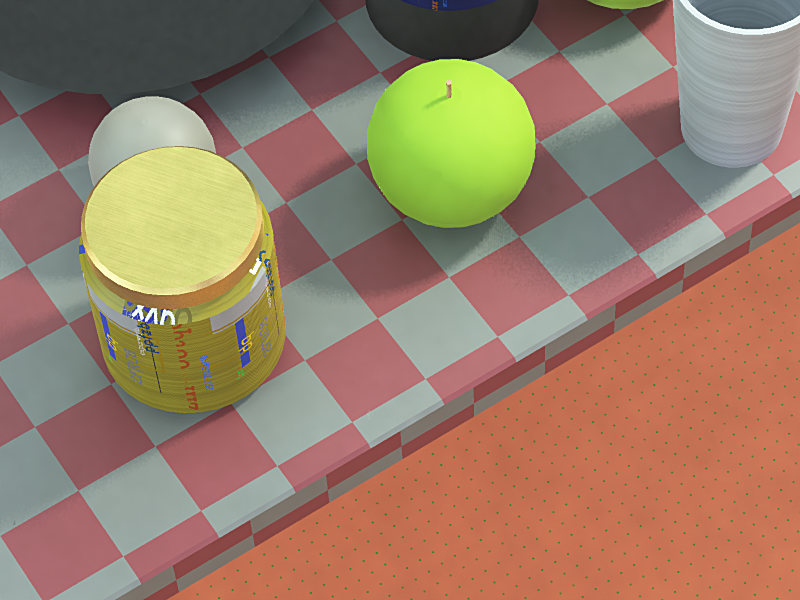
### I'm about to grab the jar. How wide is it? Round it.
Roughly 8 cm

### The jar — how long is it? Round it.
Roughly 12 cm

